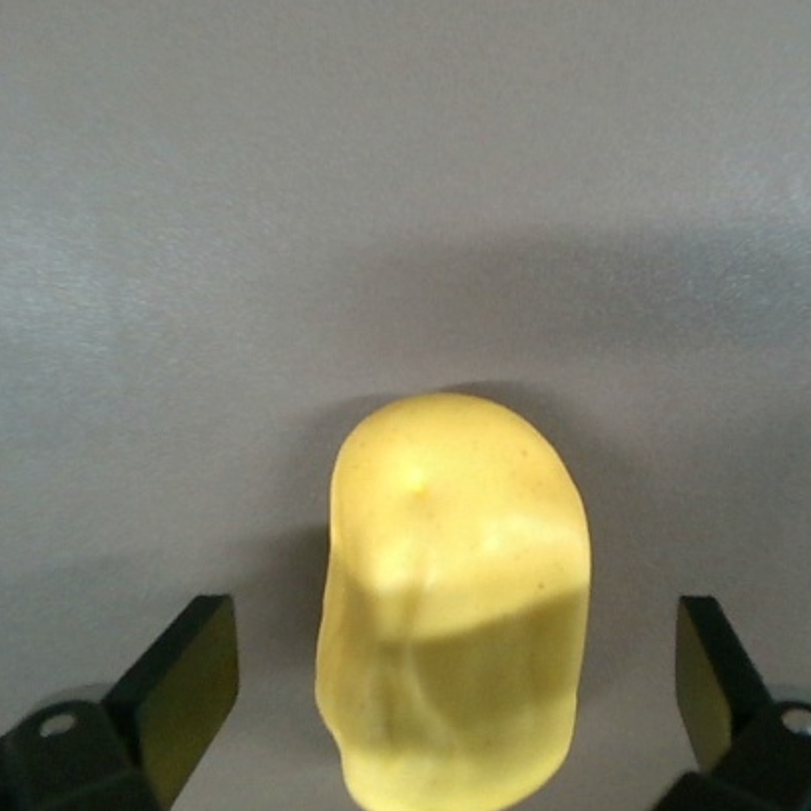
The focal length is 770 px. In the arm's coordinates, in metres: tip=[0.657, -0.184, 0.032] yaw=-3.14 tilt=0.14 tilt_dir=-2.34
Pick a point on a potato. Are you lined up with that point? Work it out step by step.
Potato: pixel (455, 604)
Going straight down, the gripper lands at: (457, 648)
Gap right in the picture ≈ 0.000 m
Gap up in the picture ≈ 0.015 m
Picture right, in the arm's axes = (cos(yaw), sin(yaw)) = (cos(-3.14), sin(-3.14)) = (-1.000, -0.002)
Picture up, in the arm's axes = (-sin(yaw), cos(yaw)) = (0.002, -1.000)
Move = gap right · picture right + gap up · picture up = 0.000 · (-1.000, -0.002) + 0.015 · (0.002, -1.000) = (0.000, -0.015) m
Goal = tip + move = (0.657, -0.184) + (0.000, -0.015) = (0.657, -0.199) m
Distance to move = √(0.000² + (-0.015)²) = 0.015 m
Lined up (within 0.02 m)? 0.015 < 0.02, so yes
